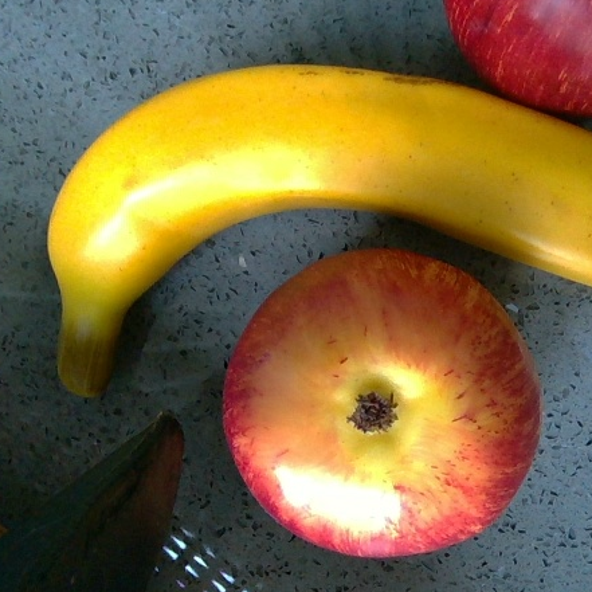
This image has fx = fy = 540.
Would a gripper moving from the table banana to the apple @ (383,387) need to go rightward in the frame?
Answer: yes
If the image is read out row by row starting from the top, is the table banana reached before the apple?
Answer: yes
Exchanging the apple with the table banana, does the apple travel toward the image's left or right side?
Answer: left
